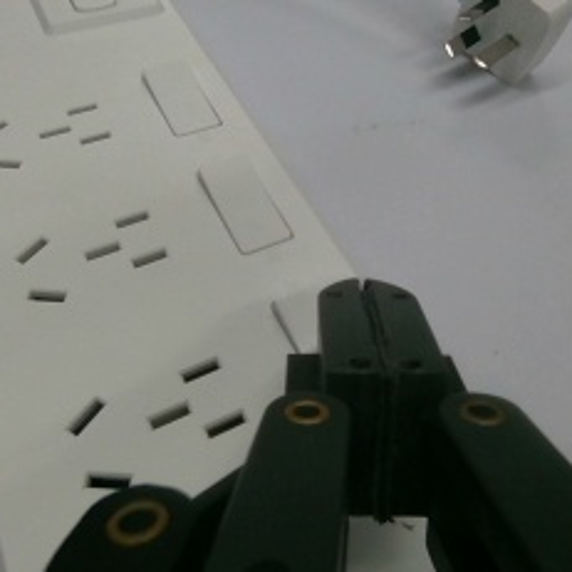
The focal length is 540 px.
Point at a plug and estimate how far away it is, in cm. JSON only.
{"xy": [506, 30], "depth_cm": 19.4}
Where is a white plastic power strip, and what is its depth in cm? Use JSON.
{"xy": [142, 258], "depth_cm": 12.4}
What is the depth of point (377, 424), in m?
0.08
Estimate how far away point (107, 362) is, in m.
0.11
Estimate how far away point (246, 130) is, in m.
0.15
